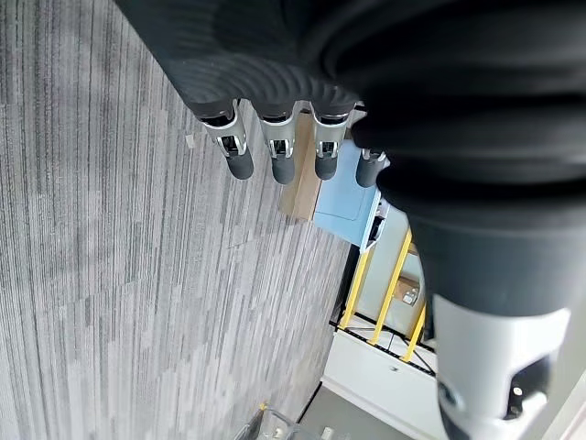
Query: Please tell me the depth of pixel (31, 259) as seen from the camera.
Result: About 21.2 in.
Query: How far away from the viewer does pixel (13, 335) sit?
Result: Somewhere near 21.7 in.
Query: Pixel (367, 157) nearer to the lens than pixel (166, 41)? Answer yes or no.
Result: No.
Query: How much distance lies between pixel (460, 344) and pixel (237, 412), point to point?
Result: I'd say 72.9 in.
